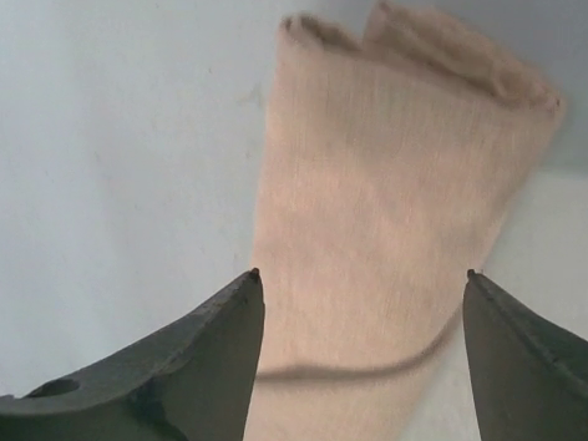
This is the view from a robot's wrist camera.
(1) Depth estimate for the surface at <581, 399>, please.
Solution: 6.5 centimetres.
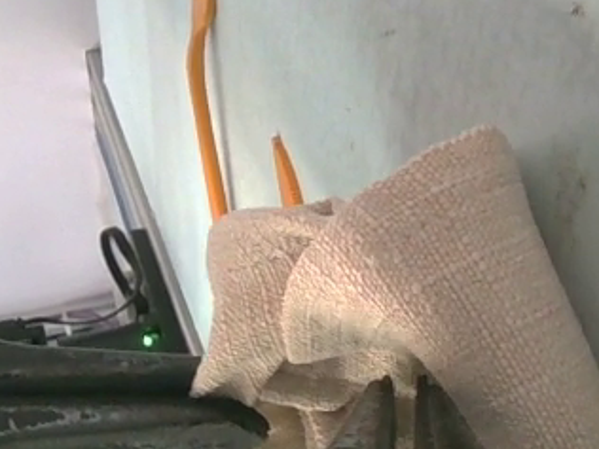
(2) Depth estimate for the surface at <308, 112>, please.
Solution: 22.0 centimetres.
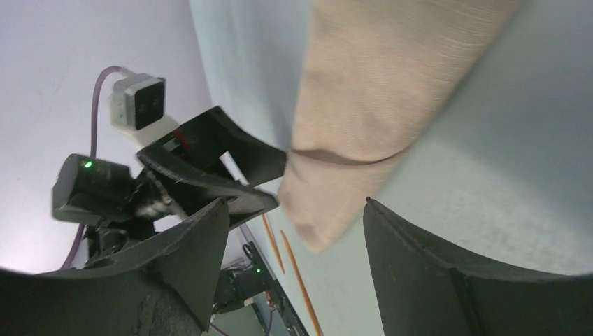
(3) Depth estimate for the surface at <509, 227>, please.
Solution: 12.7 centimetres.
